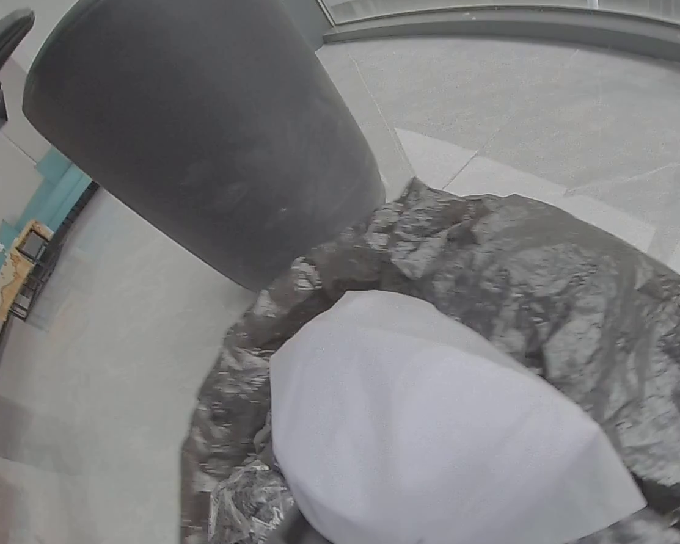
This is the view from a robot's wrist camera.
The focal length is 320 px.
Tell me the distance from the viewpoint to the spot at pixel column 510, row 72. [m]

About 0.49 m.

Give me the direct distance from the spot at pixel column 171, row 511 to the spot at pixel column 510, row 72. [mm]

About 977 mm.

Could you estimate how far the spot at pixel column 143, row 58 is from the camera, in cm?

About 20 cm.

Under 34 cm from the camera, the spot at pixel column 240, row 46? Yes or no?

Yes.

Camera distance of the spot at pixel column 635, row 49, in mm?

About 336 mm.

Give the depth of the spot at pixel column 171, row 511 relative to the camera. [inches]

About 16 in.

